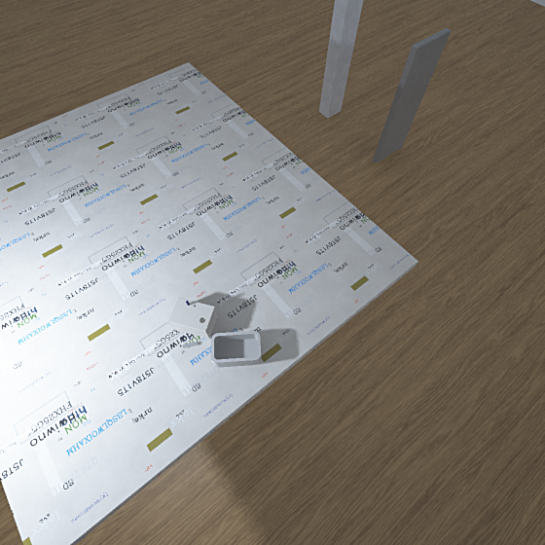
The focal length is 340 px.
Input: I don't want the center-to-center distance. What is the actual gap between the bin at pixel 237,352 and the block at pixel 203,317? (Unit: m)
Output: around 0.015 m
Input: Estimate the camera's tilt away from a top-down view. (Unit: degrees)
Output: around 29°
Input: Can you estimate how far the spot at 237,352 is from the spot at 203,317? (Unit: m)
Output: around 0.105 m
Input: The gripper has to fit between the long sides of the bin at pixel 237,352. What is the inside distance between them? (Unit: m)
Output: around 0.050 m
